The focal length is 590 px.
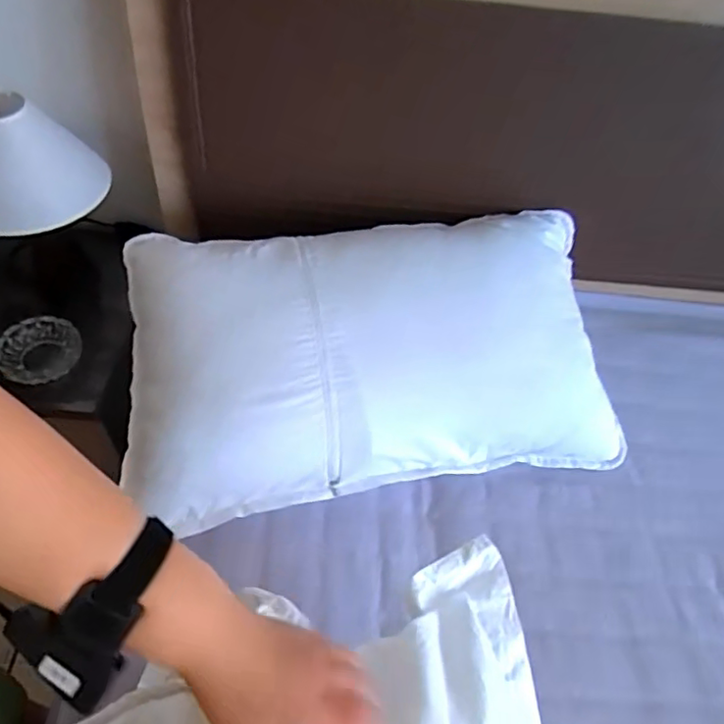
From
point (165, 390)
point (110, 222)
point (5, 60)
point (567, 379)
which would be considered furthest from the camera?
point (110, 222)

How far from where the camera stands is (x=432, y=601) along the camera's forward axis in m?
0.592

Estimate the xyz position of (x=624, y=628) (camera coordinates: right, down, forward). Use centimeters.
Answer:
(32.1, 32.6, 71.8)

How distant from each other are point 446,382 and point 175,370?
327mm

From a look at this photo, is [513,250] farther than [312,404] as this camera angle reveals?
Yes

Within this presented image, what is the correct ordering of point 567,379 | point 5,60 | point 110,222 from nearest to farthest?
point 567,379
point 5,60
point 110,222

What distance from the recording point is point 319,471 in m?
0.712

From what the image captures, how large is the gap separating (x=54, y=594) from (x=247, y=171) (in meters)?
0.667

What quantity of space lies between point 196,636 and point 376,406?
15.31 inches

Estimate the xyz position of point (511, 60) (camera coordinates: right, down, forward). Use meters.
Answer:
(0.164, -0.330, 0.642)

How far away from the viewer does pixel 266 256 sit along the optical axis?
0.776m

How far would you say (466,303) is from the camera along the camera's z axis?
76.0 centimetres

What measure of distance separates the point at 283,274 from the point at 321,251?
76mm

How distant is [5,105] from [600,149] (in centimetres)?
79.3

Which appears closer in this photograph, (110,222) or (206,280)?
(206,280)

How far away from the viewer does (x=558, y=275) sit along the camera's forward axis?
843 mm

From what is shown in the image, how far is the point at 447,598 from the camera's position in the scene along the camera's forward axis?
59.7 cm

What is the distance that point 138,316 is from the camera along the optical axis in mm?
779

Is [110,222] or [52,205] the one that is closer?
[52,205]

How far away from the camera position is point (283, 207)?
2.930 ft

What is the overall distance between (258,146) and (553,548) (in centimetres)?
66.9

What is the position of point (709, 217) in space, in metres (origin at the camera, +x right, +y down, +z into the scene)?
(0.523, -0.218, 0.884)

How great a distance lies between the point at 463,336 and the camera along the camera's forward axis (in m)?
0.736
